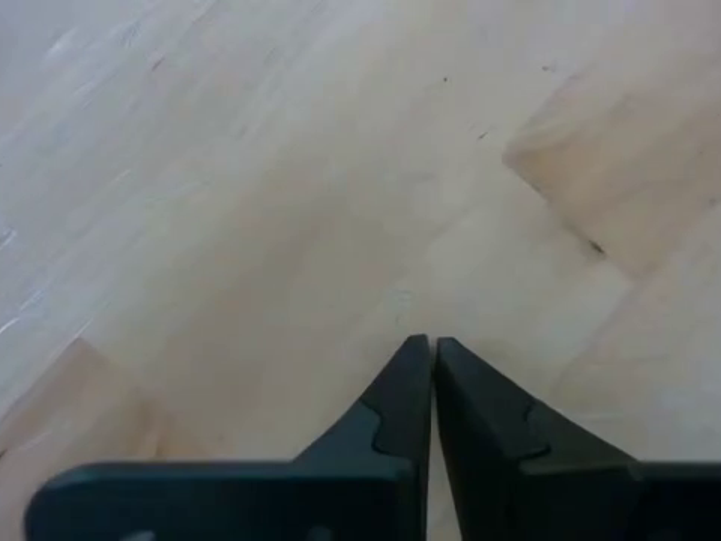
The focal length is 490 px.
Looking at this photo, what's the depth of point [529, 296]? 0.117m.
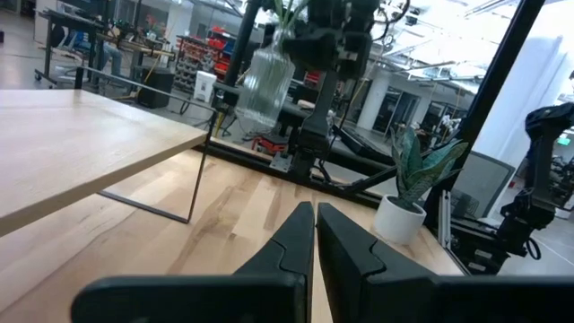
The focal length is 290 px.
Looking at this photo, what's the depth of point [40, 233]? 0.327m.
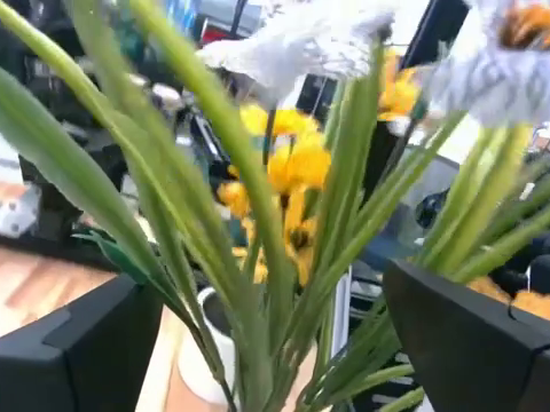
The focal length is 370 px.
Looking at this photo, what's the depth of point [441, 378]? 0.084m.
